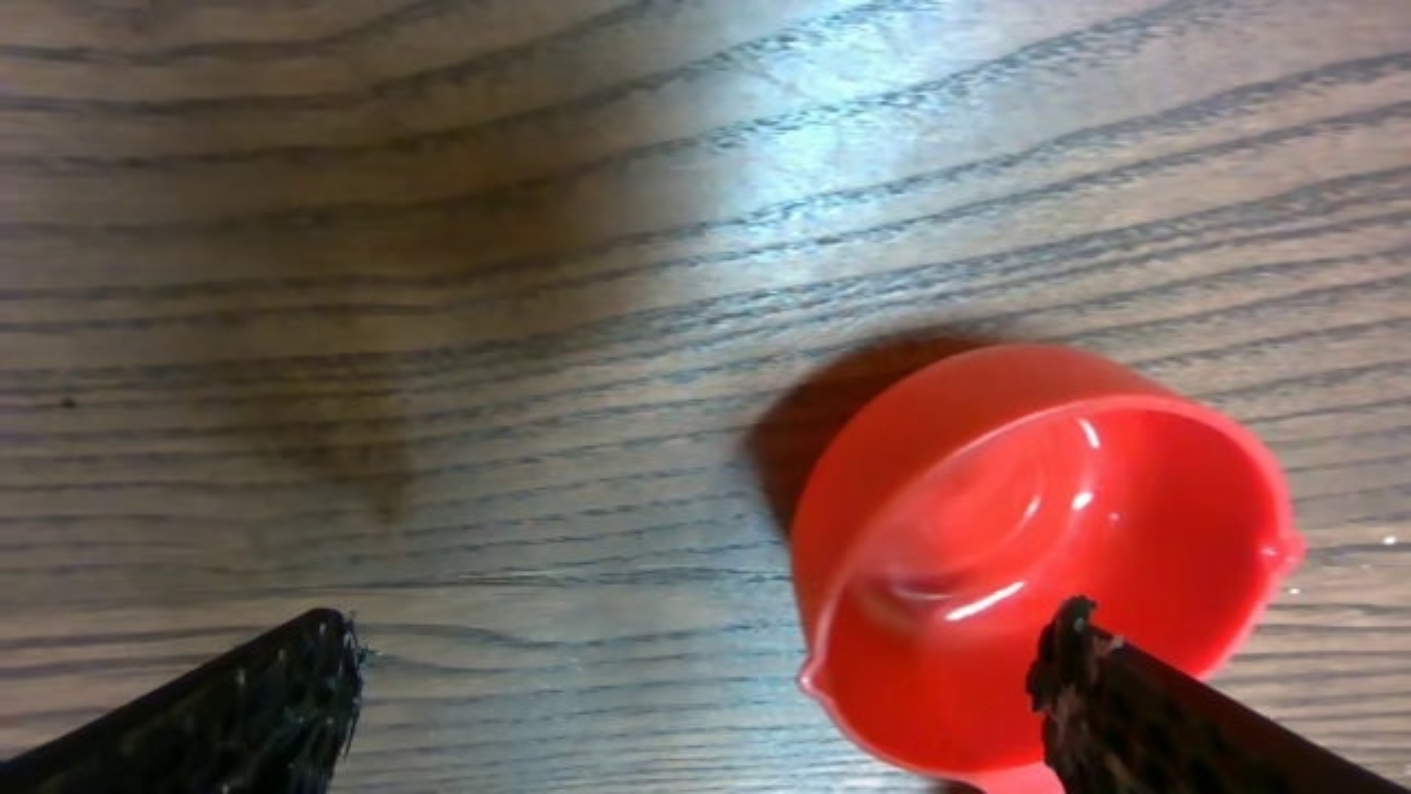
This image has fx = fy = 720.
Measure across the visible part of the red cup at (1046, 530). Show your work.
Real span ≈ 6.1 cm
Edge pixels: (844, 732), (1180, 397)
Apparent span = √((1180 − 844)² + (732 − 397)²) = 474 px
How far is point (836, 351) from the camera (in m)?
0.111
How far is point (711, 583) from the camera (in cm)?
12.3
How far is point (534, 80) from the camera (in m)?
0.094
